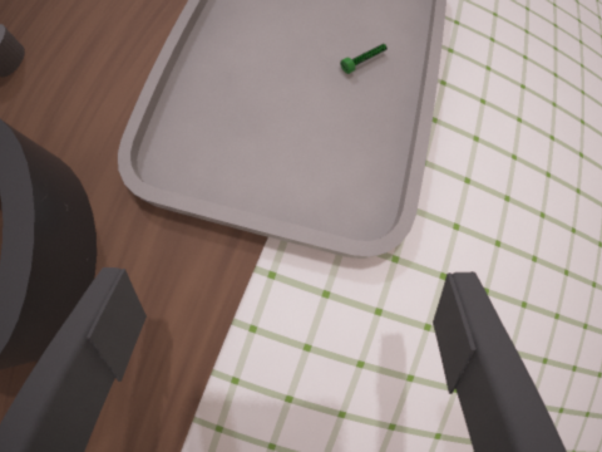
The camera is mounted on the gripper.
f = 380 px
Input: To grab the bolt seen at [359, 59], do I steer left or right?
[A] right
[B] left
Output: [A]
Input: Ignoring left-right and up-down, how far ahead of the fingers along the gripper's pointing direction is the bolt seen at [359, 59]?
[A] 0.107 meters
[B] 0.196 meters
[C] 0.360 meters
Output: [A]
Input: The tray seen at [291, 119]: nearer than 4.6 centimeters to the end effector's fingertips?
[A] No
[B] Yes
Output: [A]
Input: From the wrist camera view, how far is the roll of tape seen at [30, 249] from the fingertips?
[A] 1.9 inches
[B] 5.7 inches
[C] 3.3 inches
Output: [C]
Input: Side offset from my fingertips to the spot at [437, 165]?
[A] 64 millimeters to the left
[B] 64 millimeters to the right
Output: [B]
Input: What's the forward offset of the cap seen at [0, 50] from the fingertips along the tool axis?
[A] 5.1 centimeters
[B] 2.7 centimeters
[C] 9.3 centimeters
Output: [C]
